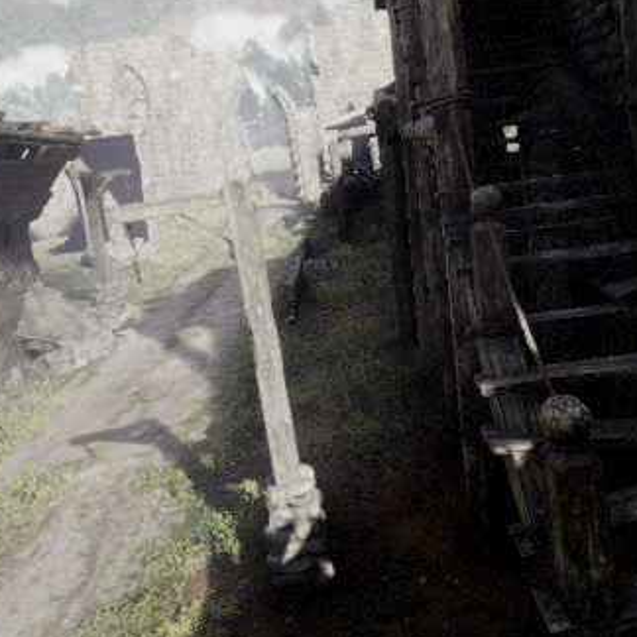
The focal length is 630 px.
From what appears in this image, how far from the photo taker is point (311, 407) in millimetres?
12777

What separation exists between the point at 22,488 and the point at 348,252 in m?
14.0

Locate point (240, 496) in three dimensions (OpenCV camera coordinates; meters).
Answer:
(-1.05, 2.53, 10.21)

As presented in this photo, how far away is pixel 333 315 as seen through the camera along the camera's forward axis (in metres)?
17.9

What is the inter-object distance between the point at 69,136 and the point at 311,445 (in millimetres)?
11572

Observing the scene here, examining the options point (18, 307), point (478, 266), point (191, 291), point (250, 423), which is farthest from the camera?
point (191, 291)

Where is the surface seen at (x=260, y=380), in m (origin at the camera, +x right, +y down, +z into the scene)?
(-0.60, 0.64, 7.53)

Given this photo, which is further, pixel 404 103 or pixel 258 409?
pixel 258 409

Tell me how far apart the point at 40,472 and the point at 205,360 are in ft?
16.6

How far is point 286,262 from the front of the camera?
80.9 feet

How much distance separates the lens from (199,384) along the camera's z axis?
14.8 m

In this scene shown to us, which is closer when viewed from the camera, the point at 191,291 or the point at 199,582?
the point at 199,582

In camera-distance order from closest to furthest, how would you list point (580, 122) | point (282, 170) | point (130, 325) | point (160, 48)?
1. point (580, 122)
2. point (130, 325)
3. point (160, 48)
4. point (282, 170)

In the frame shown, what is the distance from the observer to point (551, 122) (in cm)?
911

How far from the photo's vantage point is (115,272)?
28.6 meters

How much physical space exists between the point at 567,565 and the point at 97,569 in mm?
7009

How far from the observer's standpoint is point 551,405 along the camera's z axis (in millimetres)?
3652

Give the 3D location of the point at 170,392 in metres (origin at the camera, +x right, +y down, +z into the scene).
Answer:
(-3.03, 1.42, 14.51)

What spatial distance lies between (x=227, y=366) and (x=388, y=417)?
511 centimetres

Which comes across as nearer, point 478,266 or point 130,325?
point 478,266

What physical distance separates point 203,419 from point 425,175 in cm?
684

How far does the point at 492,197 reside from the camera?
16.7ft

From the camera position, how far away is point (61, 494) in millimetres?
11277
